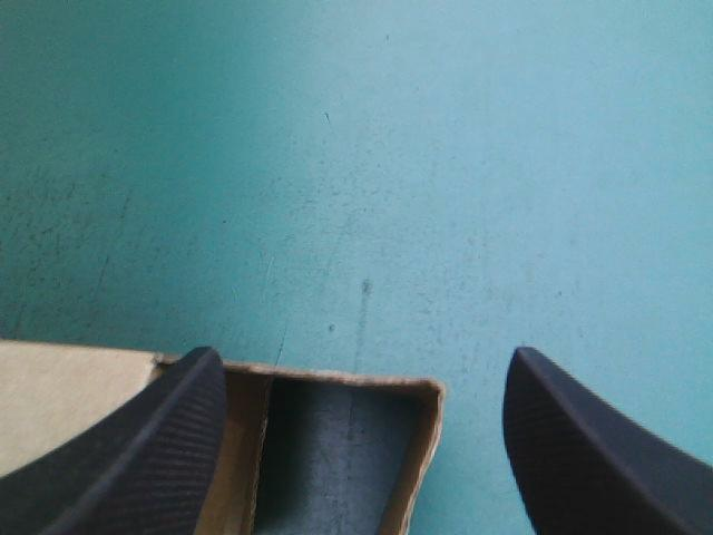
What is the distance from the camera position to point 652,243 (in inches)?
15.31

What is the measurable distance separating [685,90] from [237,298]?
1.232 feet

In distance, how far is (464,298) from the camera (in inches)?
15.13

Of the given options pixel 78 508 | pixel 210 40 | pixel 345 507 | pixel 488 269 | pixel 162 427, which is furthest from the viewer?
pixel 210 40

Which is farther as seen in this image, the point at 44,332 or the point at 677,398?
the point at 44,332

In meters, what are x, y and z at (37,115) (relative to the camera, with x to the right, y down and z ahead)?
(-0.265, -0.106, 0.463)

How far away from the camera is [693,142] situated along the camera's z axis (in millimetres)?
413

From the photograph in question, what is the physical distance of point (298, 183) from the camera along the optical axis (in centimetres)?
42.5

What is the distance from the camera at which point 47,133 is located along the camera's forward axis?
456mm

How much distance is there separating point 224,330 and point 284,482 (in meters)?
0.11

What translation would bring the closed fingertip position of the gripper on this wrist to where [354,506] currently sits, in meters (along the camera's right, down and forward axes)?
(-0.002, 0.133, 0.222)

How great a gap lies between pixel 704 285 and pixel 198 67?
0.42 m

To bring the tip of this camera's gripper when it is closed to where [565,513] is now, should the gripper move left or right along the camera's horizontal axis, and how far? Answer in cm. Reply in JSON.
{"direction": "right", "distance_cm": 3.3}

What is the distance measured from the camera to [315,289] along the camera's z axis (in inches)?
15.53

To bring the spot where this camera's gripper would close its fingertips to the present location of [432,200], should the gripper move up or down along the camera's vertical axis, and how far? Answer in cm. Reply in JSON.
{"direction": "up", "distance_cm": 6.3}

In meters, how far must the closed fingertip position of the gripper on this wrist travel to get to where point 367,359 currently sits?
0.26

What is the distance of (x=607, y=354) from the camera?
1.198 feet

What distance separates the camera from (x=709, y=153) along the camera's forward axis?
0.41 meters

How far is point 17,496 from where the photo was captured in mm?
67

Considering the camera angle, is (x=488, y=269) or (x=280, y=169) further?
(x=280, y=169)

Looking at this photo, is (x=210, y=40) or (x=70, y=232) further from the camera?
(x=210, y=40)

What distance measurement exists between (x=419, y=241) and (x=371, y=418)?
0.13 metres

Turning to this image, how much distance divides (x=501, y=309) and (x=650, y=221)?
12.5cm

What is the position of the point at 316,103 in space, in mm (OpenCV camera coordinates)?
(-31, -113, 448)

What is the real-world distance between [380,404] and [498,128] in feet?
0.74

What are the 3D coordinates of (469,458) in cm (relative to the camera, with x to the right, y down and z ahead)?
(7.2, 13.7, 34.9)

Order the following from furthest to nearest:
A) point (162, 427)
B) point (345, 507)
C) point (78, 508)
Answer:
point (345, 507), point (162, 427), point (78, 508)
